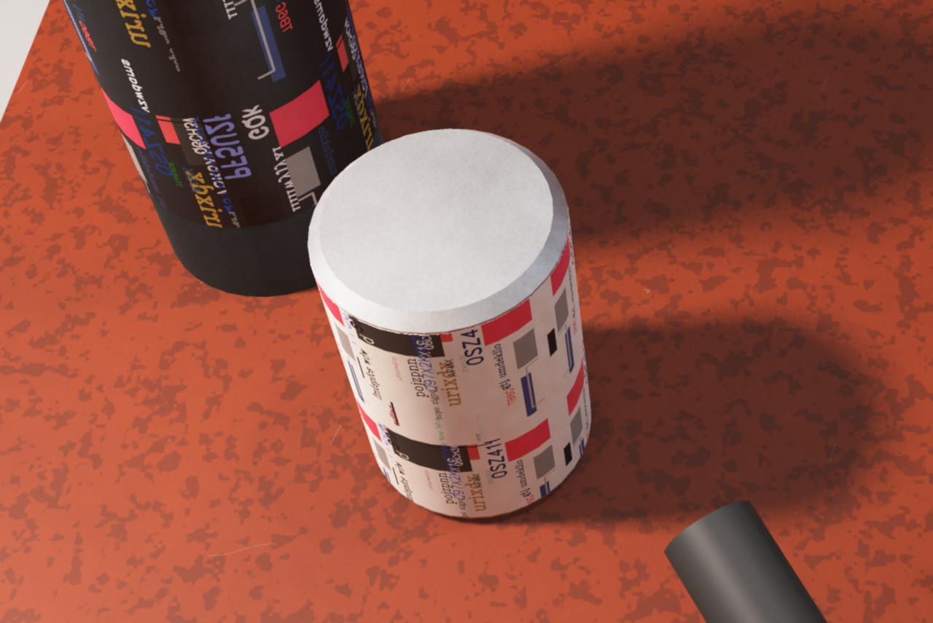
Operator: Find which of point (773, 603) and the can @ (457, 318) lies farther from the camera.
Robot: can @ (457, 318)
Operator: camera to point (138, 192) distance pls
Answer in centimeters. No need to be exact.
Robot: 60
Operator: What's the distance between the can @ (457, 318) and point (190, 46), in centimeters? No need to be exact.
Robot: 13
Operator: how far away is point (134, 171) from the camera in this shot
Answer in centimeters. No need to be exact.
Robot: 61
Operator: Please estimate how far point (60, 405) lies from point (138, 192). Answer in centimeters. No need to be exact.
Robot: 10
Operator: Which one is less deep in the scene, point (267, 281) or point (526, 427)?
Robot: point (526, 427)
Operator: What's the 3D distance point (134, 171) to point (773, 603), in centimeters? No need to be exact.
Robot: 37
